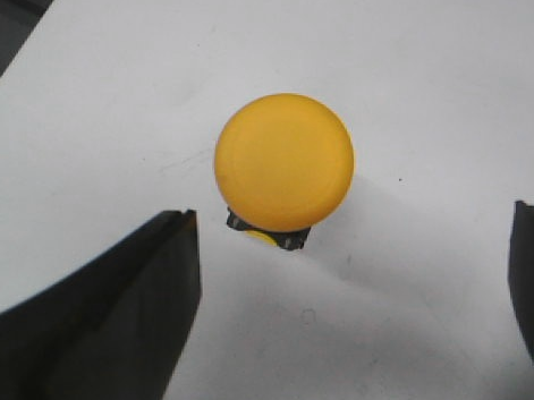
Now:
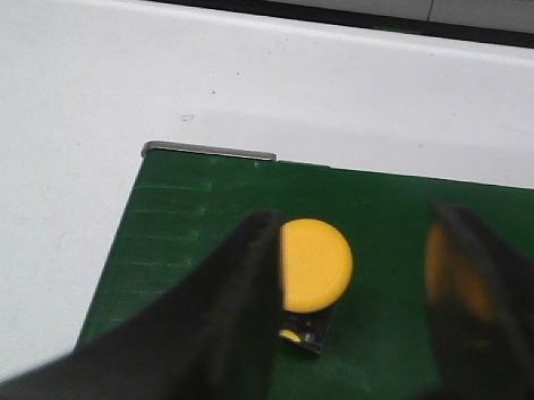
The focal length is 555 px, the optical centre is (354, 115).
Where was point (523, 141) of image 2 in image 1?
out of view
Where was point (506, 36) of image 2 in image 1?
out of view
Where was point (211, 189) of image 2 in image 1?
out of view
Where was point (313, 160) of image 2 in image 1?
out of view
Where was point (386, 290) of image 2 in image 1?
out of view
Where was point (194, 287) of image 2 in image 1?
on the gripper
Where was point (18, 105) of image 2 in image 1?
[310, 74]
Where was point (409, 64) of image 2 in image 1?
out of view
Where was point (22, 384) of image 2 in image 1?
on the gripper
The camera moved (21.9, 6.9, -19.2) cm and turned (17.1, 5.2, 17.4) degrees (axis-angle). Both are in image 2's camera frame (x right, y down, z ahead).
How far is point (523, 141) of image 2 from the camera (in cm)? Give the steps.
Match in image 1: out of view, so can't triangulate
Depth ≈ 43.3 cm
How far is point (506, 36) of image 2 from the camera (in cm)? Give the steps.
Match in image 1: out of view, so can't triangulate
Depth ≈ 49.2 cm
